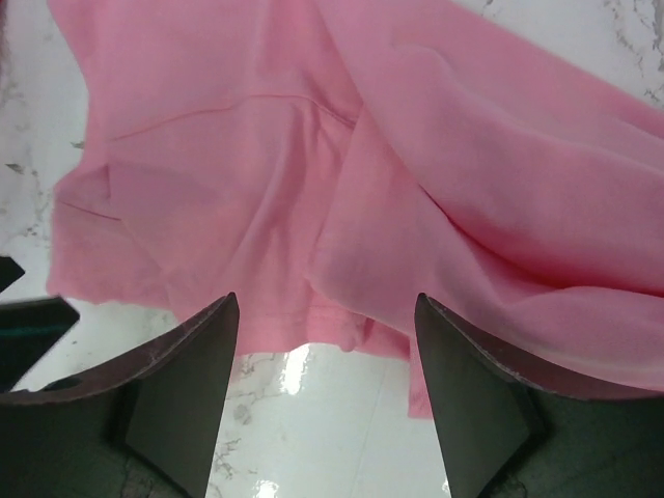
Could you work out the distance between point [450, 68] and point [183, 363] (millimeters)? 161 mm
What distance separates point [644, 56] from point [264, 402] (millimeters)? 273 mm
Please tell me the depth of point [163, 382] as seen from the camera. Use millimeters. 84 mm
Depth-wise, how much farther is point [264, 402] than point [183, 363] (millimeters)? 158 mm
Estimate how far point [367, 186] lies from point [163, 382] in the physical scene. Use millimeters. 137 mm
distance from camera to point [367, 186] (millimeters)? 196 mm
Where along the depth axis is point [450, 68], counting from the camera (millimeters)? 178 mm
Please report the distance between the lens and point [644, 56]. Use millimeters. 188 mm
